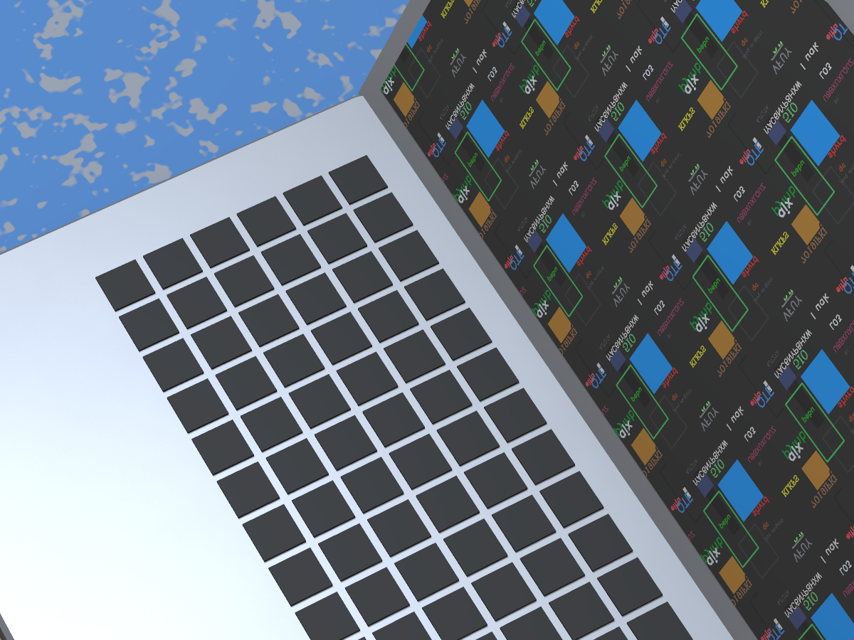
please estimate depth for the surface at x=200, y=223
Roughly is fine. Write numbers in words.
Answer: one hundred two centimetres
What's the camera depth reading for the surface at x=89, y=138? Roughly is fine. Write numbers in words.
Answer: one hundred five centimetres
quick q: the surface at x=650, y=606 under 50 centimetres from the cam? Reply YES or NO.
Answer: NO
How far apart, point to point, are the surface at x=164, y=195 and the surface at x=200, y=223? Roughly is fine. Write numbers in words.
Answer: two centimetres
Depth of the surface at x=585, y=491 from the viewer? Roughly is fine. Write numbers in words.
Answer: ninety-six centimetres
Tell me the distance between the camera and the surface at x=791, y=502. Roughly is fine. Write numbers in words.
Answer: ninety centimetres
